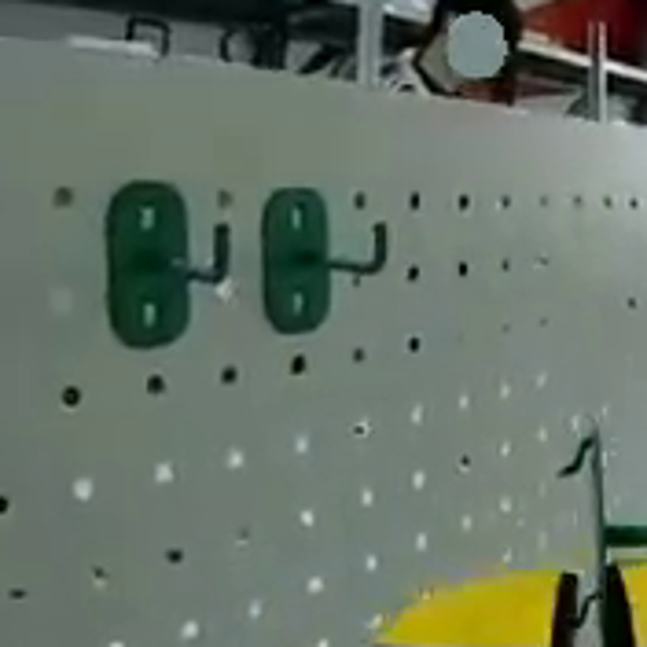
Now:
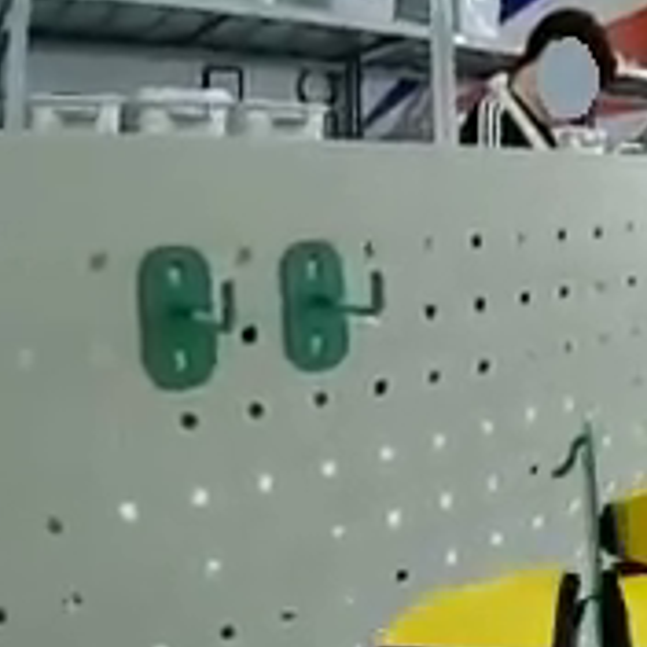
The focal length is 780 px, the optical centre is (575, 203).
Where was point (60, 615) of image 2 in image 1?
[3, 610]
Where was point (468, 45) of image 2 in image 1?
[397, 15]
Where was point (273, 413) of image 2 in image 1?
[247, 379]
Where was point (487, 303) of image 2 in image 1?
[468, 268]
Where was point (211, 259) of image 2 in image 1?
[189, 201]
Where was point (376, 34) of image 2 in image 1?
out of view
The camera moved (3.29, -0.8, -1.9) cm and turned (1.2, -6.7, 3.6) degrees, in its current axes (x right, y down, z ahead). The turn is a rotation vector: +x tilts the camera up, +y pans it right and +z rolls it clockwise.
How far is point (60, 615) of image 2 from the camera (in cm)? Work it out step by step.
Same point in image 1: (3, 610)
Lens distortion: too large to triangulate
Depth: about 17.4 cm
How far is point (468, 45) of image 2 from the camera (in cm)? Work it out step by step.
Same point in image 1: (397, 15)
Lens distortion: too large to triangulate
Depth: about 280.2 cm
